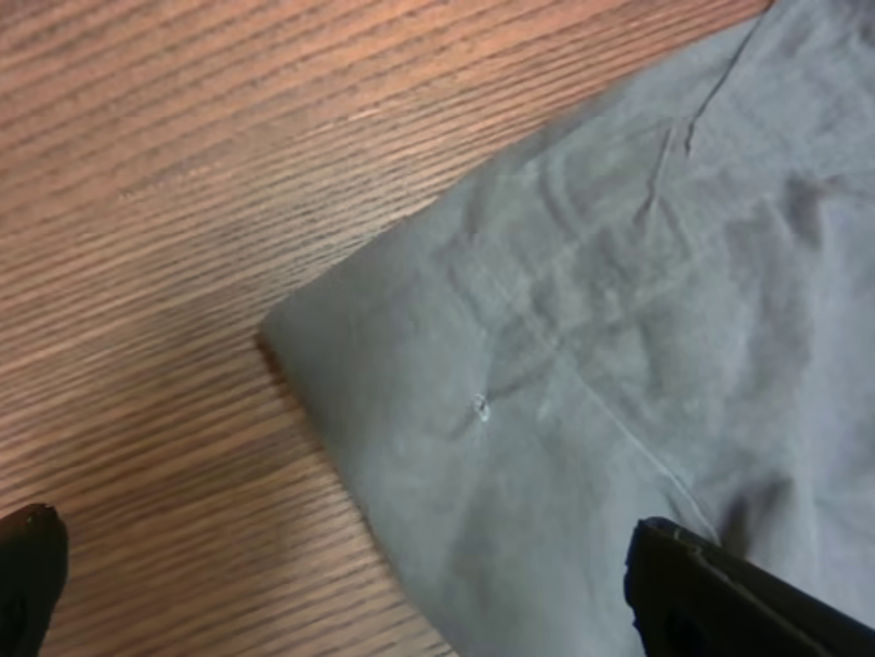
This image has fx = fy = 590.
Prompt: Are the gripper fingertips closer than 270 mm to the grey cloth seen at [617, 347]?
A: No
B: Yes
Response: B

